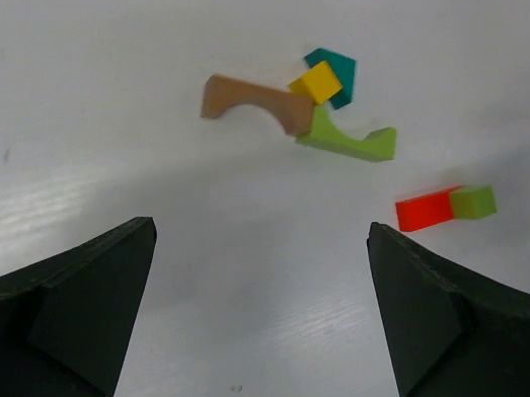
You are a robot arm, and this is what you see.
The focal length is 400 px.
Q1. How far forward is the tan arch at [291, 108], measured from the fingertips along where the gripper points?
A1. 13.6 centimetres

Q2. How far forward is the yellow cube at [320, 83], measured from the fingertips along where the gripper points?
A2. 15.9 centimetres

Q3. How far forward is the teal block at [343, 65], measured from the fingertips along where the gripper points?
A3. 17.6 centimetres

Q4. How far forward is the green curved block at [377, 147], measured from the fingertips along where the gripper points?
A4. 13.4 centimetres

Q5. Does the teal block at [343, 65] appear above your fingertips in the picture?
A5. yes

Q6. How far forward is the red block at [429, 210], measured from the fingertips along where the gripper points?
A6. 11.6 centimetres

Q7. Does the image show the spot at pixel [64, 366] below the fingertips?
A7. yes

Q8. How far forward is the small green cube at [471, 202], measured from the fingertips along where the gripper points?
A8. 11.5 centimetres

